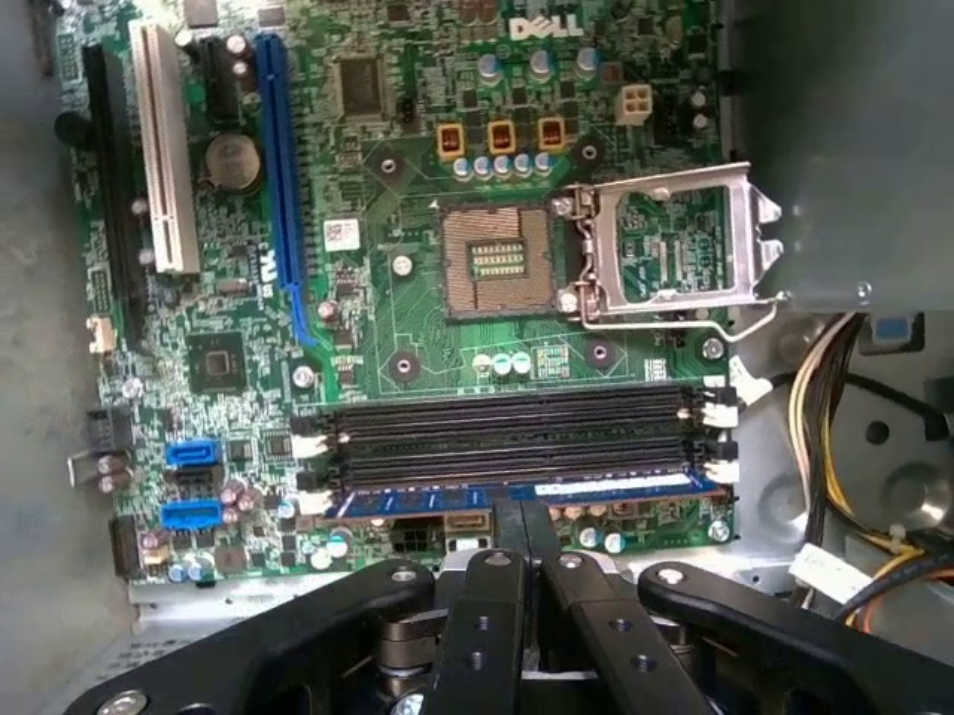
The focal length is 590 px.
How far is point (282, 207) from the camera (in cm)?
21.2
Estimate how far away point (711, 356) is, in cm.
22.2
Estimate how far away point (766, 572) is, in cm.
23.7
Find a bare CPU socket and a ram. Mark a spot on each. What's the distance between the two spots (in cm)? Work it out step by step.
Bare CPU socket: at (498, 259), depth ~ 22.0 cm
Ram: at (596, 484), depth ~ 20.6 cm
Offset in the image plane ~ 8.8 cm
Depth offset = 22.0 - 20.6 = 1.4 cm
Straight-line distance = sqrt(offset in the image plane**2 + depth offset**2) = sqrt(8.8**2 + 1.4**2) = 8.9 cm
